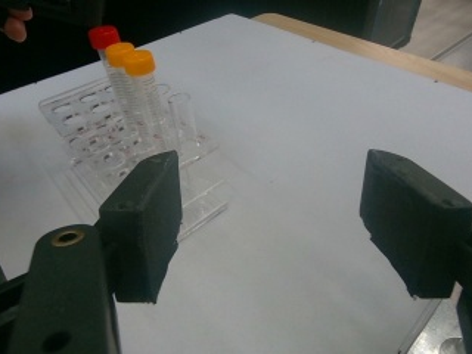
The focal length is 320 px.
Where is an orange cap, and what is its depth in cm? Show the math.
Pixel: (139, 64)
Opposite edges: (124, 63), (154, 63)
Span in the image = 154 − 124 = 30 px
Real span ≈ 2.0 cm
Distance from the camera = focal length × real span / span in the image = 320 × 2.0 / 30 = 21.3 cm
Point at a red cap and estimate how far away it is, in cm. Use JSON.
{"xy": [102, 34], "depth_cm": 24.4}
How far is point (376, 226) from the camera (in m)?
0.094
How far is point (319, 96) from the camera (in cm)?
40.4
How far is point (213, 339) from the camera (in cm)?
20.3
